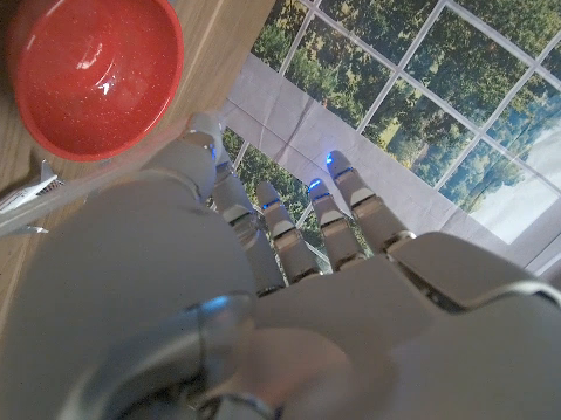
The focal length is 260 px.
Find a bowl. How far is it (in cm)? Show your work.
Pixel: (91, 69)
Edge pixels: (11, 80), (178, 80)
Apparent size = 178 - 11 = 167 px
Real size ≈ 15.4 cm
Depth = focal length × real size / apparent size = 260 × 15.4 / 167 = 24.0 cm
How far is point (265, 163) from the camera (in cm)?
60.2
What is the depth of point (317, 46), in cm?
52.1
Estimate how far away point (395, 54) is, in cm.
50.1
